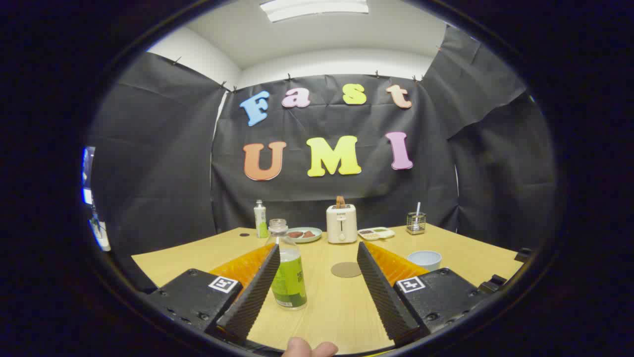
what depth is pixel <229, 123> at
38.1 in.
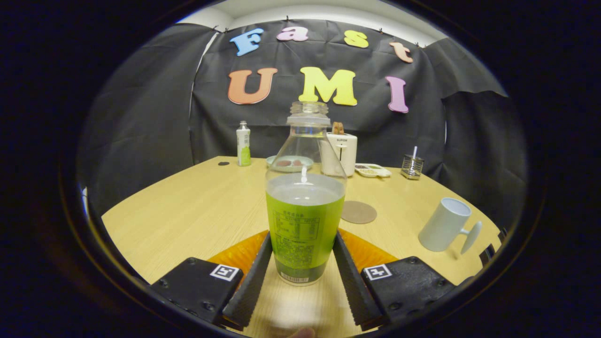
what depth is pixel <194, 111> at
25.7 in.
